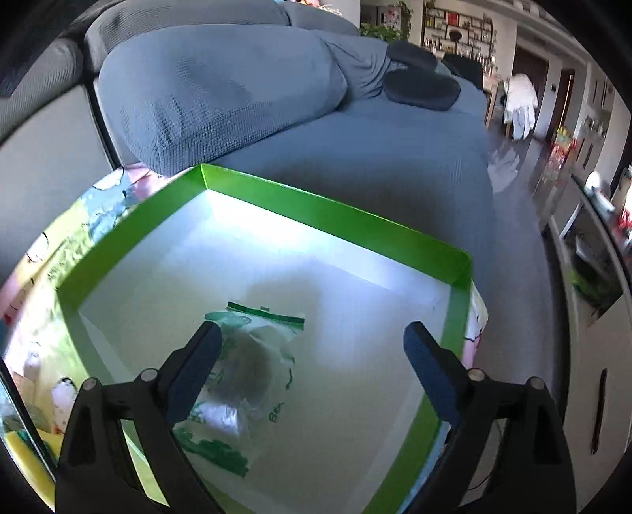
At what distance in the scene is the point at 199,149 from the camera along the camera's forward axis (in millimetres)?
343

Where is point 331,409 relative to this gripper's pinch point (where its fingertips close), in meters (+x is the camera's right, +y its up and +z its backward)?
(0.009, -0.063, -0.008)

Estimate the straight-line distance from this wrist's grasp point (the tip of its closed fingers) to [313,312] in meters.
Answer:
0.05

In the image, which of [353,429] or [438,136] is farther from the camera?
[438,136]

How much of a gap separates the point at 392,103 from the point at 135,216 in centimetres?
96.6

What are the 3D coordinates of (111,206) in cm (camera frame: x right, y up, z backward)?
(-38.9, 9.8, -32.8)

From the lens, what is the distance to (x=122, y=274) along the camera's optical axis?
0.627 ft

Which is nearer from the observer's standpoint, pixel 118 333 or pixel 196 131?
pixel 118 333

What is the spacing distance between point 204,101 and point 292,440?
454 millimetres

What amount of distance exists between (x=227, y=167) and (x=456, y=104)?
994mm

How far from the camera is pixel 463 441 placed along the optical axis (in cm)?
4.1

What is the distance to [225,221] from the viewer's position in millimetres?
243

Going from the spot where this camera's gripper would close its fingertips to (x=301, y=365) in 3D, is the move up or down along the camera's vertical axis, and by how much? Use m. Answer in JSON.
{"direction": "down", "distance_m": 0.038}

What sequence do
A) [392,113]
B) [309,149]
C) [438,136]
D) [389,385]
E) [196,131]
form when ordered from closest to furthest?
[389,385] < [196,131] < [309,149] < [438,136] < [392,113]

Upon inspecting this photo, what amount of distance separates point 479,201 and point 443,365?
0.37m

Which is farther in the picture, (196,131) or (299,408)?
(196,131)

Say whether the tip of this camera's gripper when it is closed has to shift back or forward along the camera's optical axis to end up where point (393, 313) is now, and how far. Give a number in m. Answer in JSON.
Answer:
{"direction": "forward", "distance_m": 0.053}

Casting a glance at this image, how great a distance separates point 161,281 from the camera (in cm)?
19.2

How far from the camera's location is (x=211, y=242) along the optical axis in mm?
225

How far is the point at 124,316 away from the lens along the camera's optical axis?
16.6 centimetres

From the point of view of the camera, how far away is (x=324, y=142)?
44.3 cm

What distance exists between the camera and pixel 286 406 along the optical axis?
0.450 feet

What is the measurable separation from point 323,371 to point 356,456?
66 millimetres

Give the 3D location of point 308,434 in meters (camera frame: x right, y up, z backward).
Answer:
(-0.005, -0.113, -0.125)

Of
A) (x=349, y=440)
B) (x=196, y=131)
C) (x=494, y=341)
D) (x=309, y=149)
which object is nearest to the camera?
(x=349, y=440)

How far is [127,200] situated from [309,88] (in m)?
0.47

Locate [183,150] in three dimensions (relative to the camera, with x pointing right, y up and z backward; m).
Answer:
(-0.213, 0.172, -0.318)
